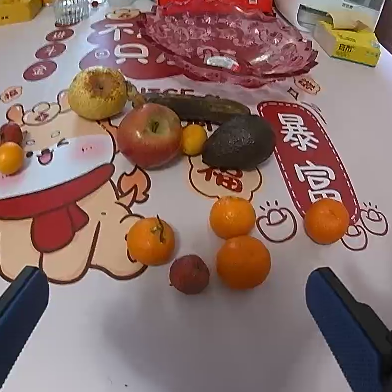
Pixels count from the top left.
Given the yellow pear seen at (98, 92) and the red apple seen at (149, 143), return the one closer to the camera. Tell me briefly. The red apple, I think.
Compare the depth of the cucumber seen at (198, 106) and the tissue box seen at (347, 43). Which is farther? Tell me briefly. The tissue box, I'd say.
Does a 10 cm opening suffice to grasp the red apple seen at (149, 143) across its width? yep
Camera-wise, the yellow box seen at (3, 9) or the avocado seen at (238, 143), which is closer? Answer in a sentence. The avocado is closer to the camera.
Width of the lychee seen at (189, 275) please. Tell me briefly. Around 3.2 cm, I'd say.
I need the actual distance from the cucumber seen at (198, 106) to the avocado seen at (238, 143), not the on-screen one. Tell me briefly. Roughly 7.6 cm.
